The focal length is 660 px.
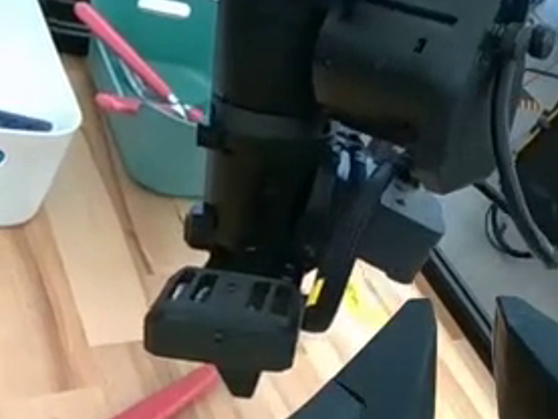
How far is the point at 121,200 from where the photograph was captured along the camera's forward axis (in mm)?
503

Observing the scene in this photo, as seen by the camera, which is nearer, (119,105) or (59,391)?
(59,391)

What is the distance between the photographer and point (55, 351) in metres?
0.39

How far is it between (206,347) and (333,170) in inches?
3.57

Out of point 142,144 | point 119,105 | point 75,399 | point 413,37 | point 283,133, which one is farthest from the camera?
point 142,144

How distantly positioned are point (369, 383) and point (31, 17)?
1.592 ft

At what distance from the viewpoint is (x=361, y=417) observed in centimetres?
6.5

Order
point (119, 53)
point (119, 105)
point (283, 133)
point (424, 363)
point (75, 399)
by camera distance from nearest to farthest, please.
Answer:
1. point (424, 363)
2. point (283, 133)
3. point (75, 399)
4. point (119, 105)
5. point (119, 53)

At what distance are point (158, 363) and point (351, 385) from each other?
1.158 ft

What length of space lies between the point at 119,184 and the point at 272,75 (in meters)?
0.27

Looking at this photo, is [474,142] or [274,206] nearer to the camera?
[474,142]

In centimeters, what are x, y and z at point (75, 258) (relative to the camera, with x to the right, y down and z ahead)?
(-12.5, 3.1, 44.8)

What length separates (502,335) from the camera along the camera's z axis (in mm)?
88

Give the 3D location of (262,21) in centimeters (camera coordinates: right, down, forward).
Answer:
(-0.5, -7.4, 26.1)

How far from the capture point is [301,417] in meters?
0.07

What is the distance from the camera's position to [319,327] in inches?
11.06

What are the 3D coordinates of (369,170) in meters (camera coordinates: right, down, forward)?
(0.041, -0.018, 0.289)

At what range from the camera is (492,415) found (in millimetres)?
478

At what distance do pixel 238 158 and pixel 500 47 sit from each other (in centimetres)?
12.0

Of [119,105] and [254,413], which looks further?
[119,105]

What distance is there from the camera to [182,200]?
528 mm

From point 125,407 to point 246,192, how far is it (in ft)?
0.53

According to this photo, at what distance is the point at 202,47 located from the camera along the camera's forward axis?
0.65m
